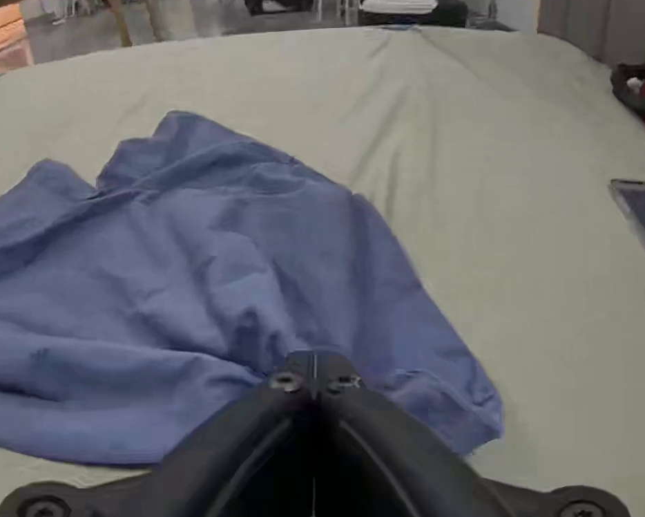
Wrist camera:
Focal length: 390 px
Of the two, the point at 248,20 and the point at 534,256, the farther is the point at 248,20.
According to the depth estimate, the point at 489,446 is 20 cm from the camera.
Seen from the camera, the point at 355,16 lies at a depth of 284 cm.
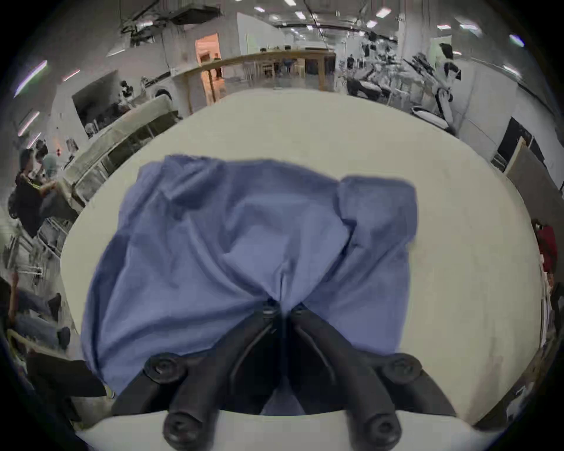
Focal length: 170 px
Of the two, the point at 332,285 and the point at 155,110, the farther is the point at 155,110.
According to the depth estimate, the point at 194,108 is 159 cm from the camera.
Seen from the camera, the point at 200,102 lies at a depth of 161 cm.
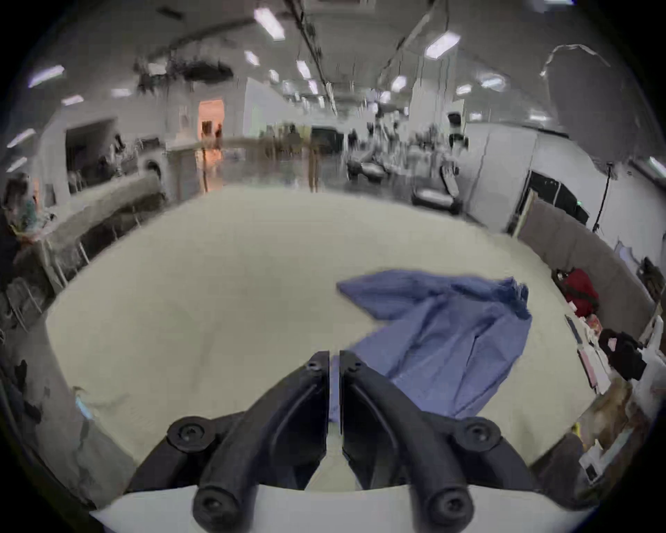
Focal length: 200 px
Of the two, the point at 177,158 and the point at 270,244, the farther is the point at 177,158.
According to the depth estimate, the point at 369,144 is 315 cm from the camera.
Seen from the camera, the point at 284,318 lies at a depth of 28 cm.
